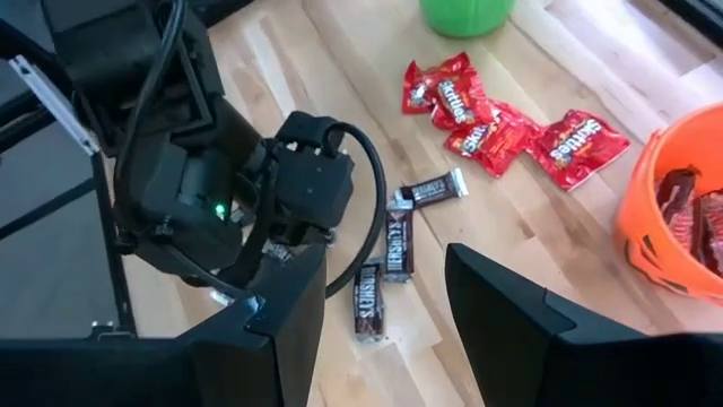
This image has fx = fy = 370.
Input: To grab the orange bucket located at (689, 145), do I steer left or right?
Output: right
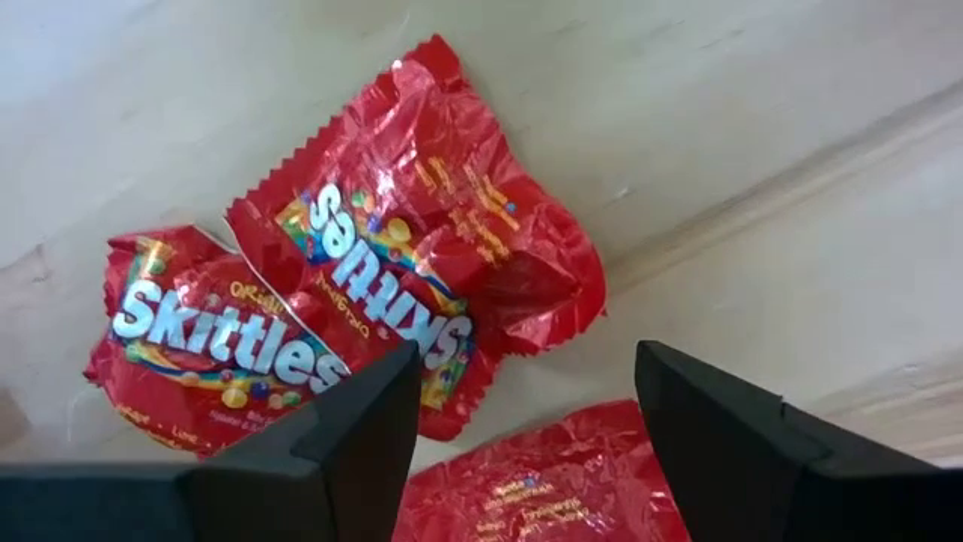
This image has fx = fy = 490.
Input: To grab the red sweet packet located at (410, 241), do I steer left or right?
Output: left
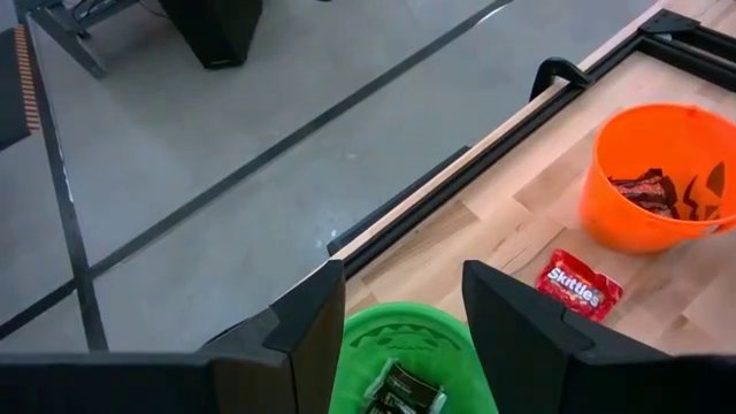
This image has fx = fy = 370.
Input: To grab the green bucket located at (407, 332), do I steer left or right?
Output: right
